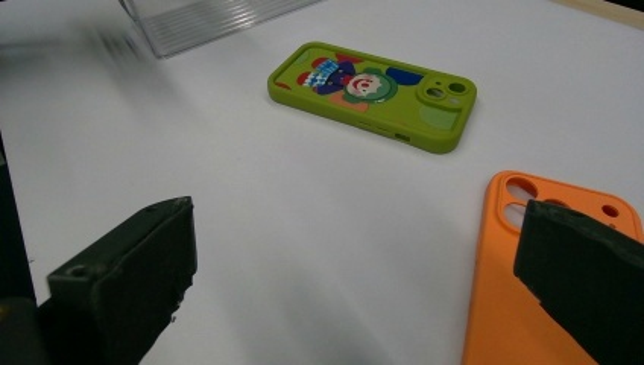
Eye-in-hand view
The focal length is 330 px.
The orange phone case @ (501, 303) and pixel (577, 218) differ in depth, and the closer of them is pixel (577, 218).
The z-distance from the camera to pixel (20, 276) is 0.181 m.
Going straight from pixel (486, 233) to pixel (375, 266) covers 0.060 m.
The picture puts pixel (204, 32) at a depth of 0.343 m.
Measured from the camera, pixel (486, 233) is 0.171 m away.
